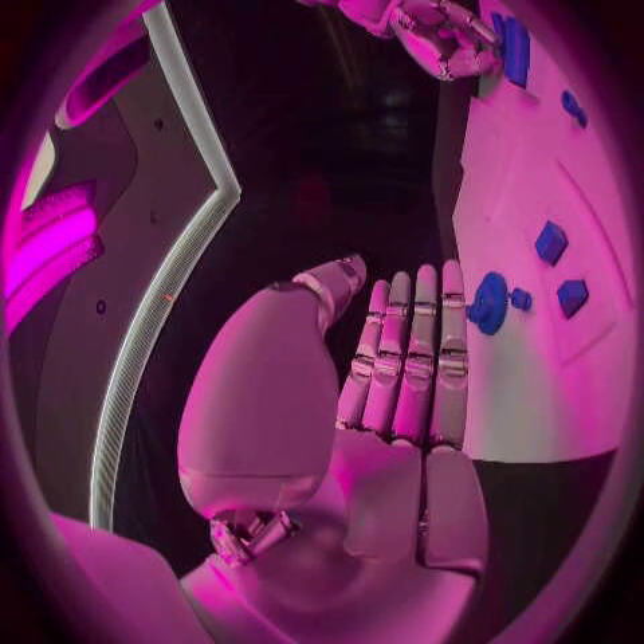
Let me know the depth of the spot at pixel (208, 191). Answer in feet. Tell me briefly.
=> It's 4.2 feet away.
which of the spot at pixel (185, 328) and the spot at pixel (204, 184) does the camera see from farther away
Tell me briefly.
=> The more distant is the spot at pixel (204, 184).
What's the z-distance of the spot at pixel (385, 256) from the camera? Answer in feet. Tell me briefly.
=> It's roughly 2.6 feet from the lens.
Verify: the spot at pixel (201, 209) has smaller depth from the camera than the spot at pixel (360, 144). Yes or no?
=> no
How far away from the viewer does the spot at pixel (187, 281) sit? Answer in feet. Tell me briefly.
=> 4.1 feet from the camera.
